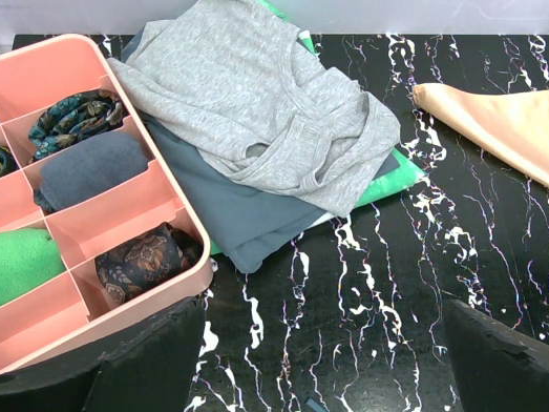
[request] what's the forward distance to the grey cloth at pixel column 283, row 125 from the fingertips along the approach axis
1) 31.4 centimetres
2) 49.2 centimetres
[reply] 1)
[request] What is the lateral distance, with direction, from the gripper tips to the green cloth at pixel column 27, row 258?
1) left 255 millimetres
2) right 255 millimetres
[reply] 1)
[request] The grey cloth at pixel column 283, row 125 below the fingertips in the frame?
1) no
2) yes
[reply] 1)
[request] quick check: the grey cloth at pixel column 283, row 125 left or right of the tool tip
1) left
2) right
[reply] 1)
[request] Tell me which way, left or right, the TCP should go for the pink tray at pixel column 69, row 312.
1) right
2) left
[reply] 2)
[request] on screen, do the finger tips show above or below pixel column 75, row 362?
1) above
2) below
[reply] 1)
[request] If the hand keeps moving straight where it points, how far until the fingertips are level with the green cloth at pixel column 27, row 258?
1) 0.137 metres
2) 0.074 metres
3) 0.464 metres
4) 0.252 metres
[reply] 1)
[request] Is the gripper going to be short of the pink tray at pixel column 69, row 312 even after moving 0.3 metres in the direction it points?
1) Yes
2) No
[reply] 2)
